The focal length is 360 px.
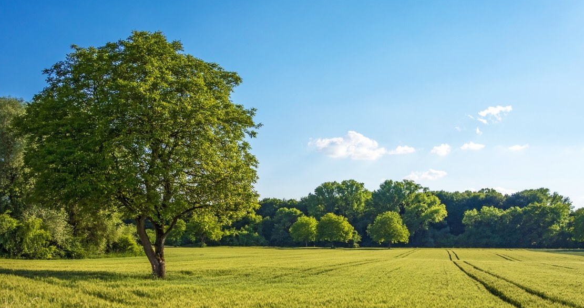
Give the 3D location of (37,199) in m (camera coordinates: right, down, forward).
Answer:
(-15.15, 2.70, 21.86)

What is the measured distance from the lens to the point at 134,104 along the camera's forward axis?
19.8 m

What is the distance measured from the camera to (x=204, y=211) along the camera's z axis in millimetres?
23731

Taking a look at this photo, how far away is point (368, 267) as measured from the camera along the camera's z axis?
1375 inches

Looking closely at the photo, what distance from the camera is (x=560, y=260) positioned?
171 feet

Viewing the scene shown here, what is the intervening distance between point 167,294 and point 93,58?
1487 cm

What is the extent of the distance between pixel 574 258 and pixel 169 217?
217 feet

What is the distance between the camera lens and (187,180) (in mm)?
22913

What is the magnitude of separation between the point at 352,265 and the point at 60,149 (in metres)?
29.2

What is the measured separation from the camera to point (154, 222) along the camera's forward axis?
75.6ft

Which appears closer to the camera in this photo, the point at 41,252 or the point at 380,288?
the point at 380,288

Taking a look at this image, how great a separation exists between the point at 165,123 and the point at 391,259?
42.0 meters

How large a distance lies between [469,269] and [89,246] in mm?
46832

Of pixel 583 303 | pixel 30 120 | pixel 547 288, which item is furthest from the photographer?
pixel 30 120

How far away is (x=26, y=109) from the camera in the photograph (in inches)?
934

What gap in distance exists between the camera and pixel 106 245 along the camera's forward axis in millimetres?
52982

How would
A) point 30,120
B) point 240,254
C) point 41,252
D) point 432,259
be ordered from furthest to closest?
point 240,254, point 432,259, point 41,252, point 30,120

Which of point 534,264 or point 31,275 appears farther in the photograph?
point 534,264

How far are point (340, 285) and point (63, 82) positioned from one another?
68.1 feet

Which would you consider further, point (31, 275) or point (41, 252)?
point (41, 252)

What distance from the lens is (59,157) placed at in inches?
749

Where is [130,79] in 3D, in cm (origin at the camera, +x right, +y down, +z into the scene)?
(-960, -444, 2173)

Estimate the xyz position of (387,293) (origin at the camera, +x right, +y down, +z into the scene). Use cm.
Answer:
(451, 659, 1660)
